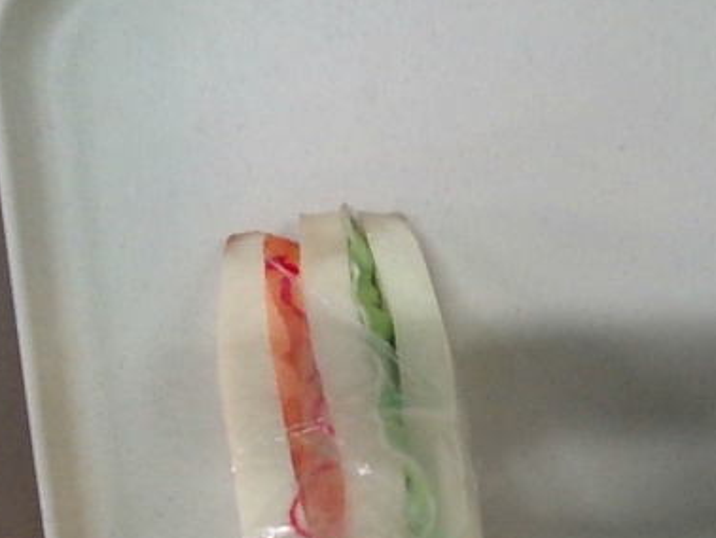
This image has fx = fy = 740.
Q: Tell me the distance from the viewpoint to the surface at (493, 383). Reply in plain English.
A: 18.7 centimeters from the camera.
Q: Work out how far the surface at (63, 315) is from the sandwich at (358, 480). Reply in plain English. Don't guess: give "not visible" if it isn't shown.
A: Estimated: 10.7 centimeters.
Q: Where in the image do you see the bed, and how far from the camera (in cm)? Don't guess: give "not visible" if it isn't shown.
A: not visible
